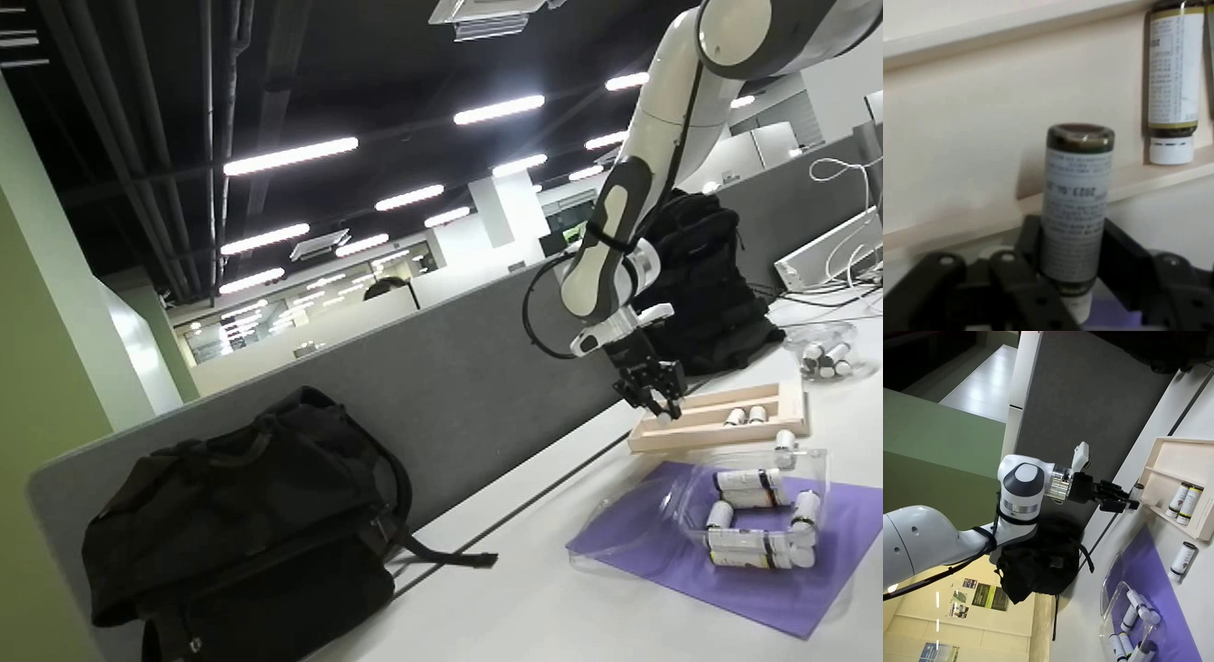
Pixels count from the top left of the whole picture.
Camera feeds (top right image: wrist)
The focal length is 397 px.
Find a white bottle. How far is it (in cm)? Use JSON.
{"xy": [1077, 213], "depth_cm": 14.1}
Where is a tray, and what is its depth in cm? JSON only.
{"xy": [972, 135], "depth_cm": 20.5}
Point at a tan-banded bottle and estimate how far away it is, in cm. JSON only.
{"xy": [1173, 76], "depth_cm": 19.4}
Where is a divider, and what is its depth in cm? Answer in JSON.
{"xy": [972, 40], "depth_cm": 17.5}
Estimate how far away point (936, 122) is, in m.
0.200
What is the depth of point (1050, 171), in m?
0.144
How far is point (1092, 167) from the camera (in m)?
0.135
